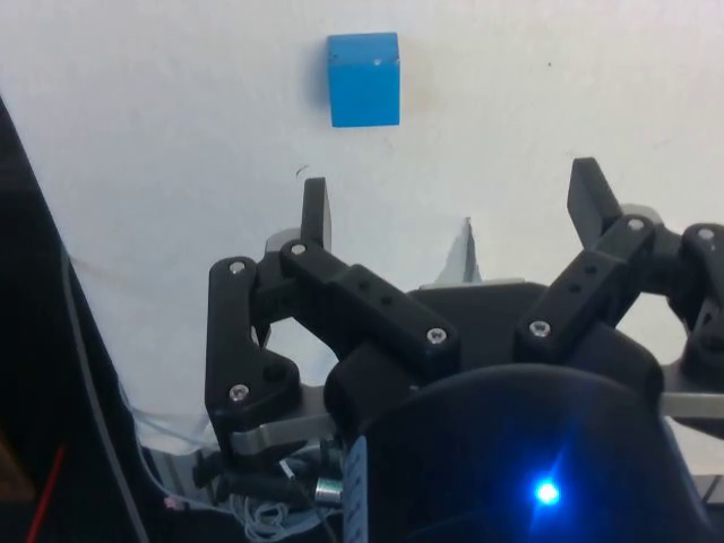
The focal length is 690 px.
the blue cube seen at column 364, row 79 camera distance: 48.1 cm
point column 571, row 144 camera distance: 57.2 cm
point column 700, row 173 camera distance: 59.1 cm
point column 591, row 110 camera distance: 55.2 cm
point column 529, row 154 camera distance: 57.8 cm
